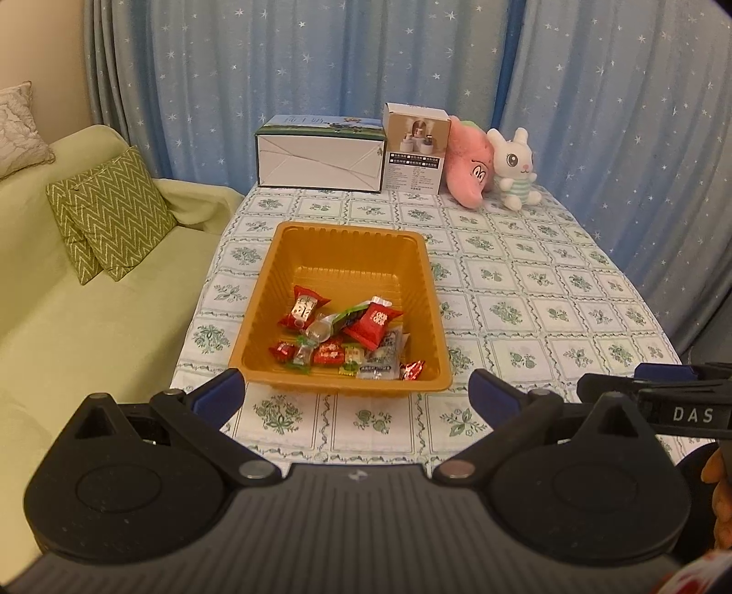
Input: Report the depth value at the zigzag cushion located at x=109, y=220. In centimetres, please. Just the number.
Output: 90.7
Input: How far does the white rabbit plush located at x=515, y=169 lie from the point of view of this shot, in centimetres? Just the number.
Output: 67.8
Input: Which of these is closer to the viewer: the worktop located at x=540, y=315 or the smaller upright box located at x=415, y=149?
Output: worktop
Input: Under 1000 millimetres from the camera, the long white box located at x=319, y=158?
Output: yes
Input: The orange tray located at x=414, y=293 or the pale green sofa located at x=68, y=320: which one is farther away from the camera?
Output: pale green sofa
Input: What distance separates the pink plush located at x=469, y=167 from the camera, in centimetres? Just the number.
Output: 71.3
